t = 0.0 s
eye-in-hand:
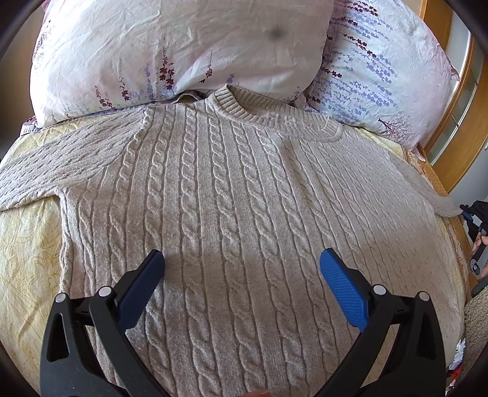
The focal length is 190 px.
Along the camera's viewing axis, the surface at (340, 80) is 25.0 cm out.
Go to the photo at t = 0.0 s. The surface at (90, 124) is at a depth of 17.6 cm.
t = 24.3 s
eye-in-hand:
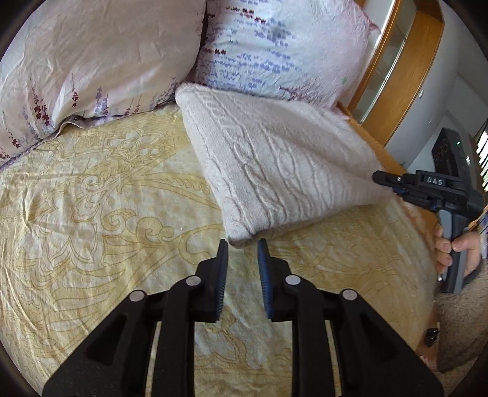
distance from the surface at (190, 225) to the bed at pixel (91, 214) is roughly 8.6 cm
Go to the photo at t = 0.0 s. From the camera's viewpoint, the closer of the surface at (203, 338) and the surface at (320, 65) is the surface at (203, 338).
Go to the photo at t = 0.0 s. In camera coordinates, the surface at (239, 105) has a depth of 23.9 cm.
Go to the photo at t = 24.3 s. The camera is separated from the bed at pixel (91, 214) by 11.4 cm.
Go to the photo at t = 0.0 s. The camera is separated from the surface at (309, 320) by 9.6 cm.
